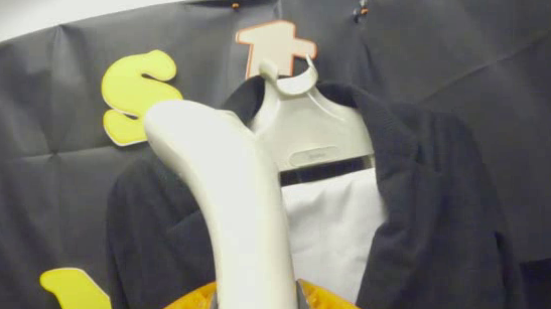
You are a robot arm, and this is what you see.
Q: please estimate depth for point (1, 54)
(Unit: metres) Format: JSON
A: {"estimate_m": 0.546}
Q: If I drew a straight line from point (198, 271) to point (142, 7), how long would it be? (Unit: metres) Format: JSON
A: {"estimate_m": 0.735}
Q: Please determine how far apart point (510, 127) and point (54, 182) are. (Unit: metres) Format: JSON
A: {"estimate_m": 0.831}
Q: Given 0.1 metres, is point (198, 271) nearer the camera than that? Format: JSON
A: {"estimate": false}
Q: Identify the one closer to the camera: point (333, 249) or point (54, 182). Format: JSON
A: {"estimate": "point (333, 249)"}
Q: i need the depth for point (107, 170)
(Unit: metres) Format: JSON
A: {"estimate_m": 0.575}
Q: Compare the depth of point (510, 127) and point (142, 7). Which is farther? Format: JSON
A: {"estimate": "point (142, 7)"}
Q: How far is point (107, 170) located from point (1, 54)? (Unit: metres) Format: JSON
A: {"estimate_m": 0.477}
